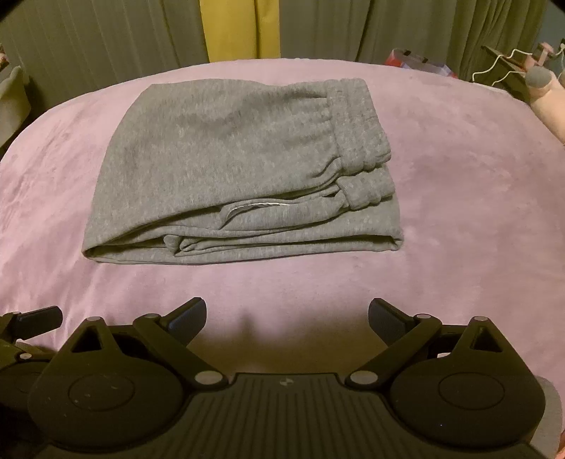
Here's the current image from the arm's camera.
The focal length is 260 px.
**Question:** Say the depth of point (290, 54). (Unit: cm) Roughly is fine.
**Answer:** 105

**Question:** So how far away from us is point (286, 256) in this picture? (Unit: cm) Roughly is fine.
**Answer:** 26

**Question:** Could you work out the distance between point (111, 45) and point (290, 54)? (Unit: cm) Roughly is fine.
**Answer:** 90

**Question:** What's the z-distance of point (111, 45) from the camera? (Unit: cm) Roughly is fine.
**Answer:** 78

**Question:** In this picture, how far from the camera is point (362, 324)? (Unit: cm) Roughly is fine.
**Answer:** 22

